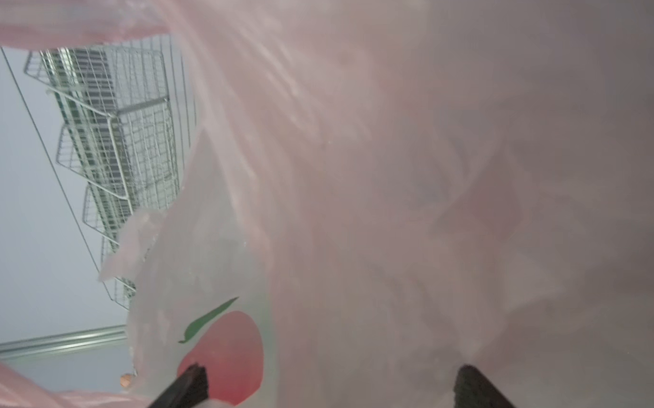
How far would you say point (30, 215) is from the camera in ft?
1.754

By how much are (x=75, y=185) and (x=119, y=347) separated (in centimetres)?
52.6

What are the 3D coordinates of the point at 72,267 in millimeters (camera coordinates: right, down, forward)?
(-508, 118, 640)

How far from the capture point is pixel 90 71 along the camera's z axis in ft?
1.360

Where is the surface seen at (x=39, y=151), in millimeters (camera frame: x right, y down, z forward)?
(-415, -71, 463)

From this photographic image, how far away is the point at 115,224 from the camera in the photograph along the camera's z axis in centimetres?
58.5

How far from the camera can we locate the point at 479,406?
0.075 m

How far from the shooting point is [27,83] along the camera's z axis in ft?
1.312

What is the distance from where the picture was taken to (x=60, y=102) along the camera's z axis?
419 millimetres

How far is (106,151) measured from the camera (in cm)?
48.8

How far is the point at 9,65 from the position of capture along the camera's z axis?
1.258 ft

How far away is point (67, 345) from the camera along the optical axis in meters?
0.805

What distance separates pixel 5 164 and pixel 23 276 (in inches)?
10.95

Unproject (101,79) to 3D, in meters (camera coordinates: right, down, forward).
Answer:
(-0.300, -0.155, 0.427)
